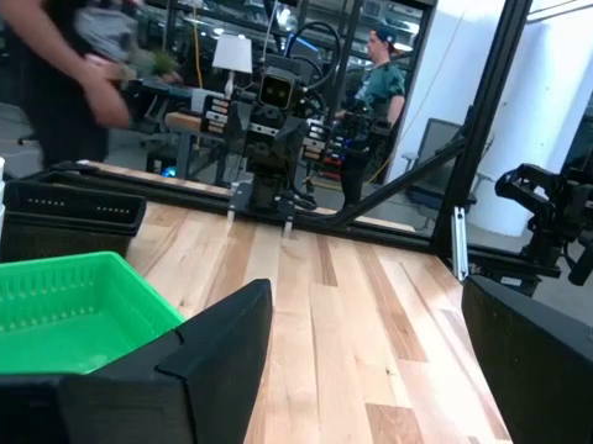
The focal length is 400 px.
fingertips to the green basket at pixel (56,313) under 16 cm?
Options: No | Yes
No
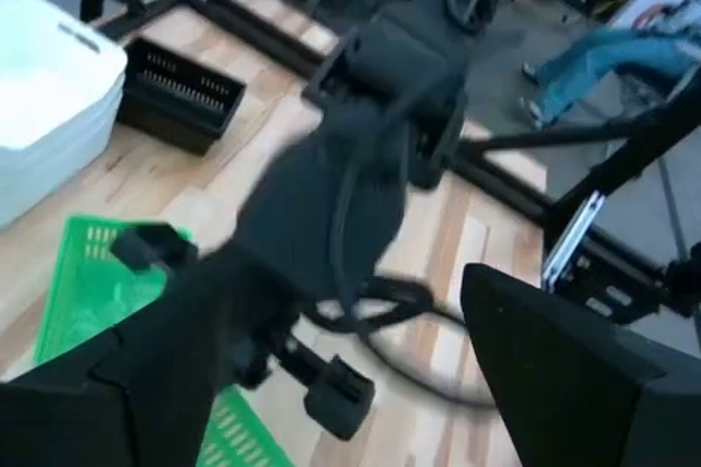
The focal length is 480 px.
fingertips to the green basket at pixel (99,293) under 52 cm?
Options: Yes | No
Yes
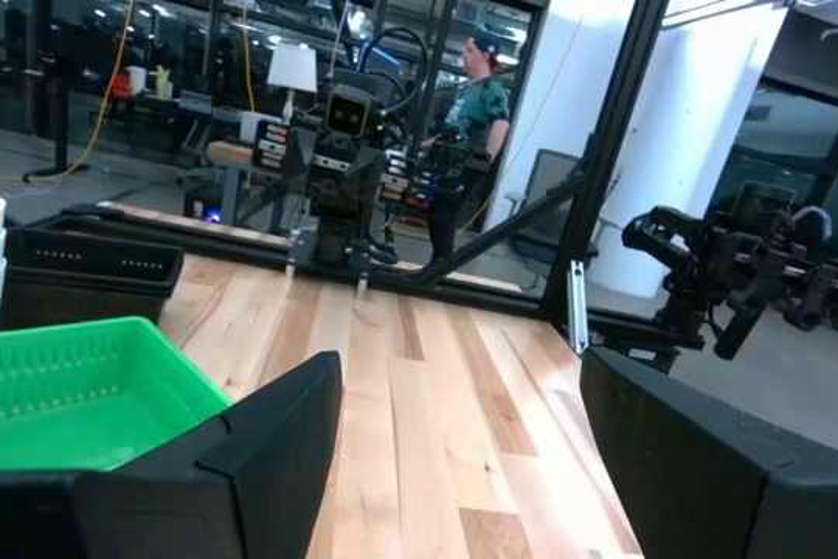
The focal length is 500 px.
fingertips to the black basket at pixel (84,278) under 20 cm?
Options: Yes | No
No
